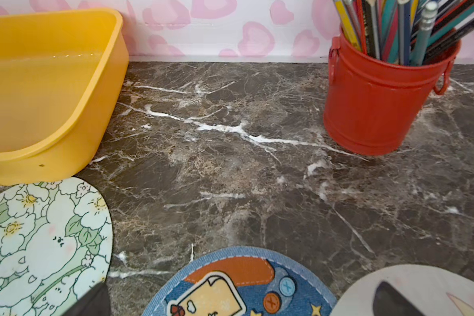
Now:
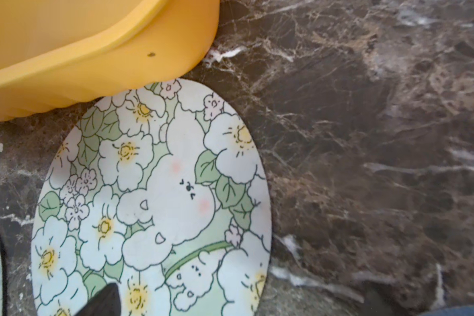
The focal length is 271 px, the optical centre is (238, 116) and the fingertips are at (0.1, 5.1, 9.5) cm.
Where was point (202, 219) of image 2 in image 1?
[66, 257]
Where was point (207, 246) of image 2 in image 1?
[68, 272]
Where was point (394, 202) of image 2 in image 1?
[176, 220]
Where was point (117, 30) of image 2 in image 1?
[20, 152]
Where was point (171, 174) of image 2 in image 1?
[47, 235]
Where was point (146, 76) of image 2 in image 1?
[36, 177]
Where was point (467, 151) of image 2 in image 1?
[206, 191]
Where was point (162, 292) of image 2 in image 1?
[29, 314]
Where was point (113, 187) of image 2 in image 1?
out of view
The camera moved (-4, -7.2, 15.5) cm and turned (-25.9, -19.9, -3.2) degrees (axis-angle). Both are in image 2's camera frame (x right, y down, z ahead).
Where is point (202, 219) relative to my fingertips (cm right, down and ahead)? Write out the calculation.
In image 1: (66, 257)
Lens distortion: small
Without the rotation = (66, 257) rotated by (25.9, 19.9, 3.2) degrees = (186, 109)
Disparity in y = 109 - 219 = -110 px
Pixels from centre = 109 - 116 = -7 px
Depth = (focal length * move down - pixels from centre * move ahead) / disparity = (271 * (-7.2) - (-7) * 15.5) / (-110) = (-1951.2 - (-108.5)) / (-110) = -1842.7 / (-110) = 16.8 cm
Right of the camera ≈ -2.3 cm
Down from the camera ≈ 5.9 cm
Offset = (right, down, depth) - fingertips = (-2.3, 5.9, 16.8) - (0.1, 5.1, 9.5) = (-2.4, 0.8, 7.3) cm
Is that point where the fingertips would close? no
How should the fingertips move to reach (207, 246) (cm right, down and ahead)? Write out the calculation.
In image 1: (68, 272)
Lens distortion: small
Without the rotation = (68, 272) rotated by (25.9, 19.9, 3.2) degrees = (189, 120)
Disparity in y = 120 - 246 = -126 px
Pixels from centre = 120 - 116 = 4 px
Depth = (focal length * move down - pixels from centre * move ahead) / disparity = (271 * (-7.2) - 4 * 15.5) / (-126) = (-1951.2 - 62) / (-126) = -2013.2 / (-126) = 16.0 cm
Right of the camera ≈ -1.9 cm
Down from the camera ≈ 7.2 cm
Offset = (right, down, depth) - fingertips = (-1.9, 7.2, 16.0) - (0.1, 5.1, 9.5) = (-2.0, 2.1, 6.5) cm
Is that point where the fingertips would close? no
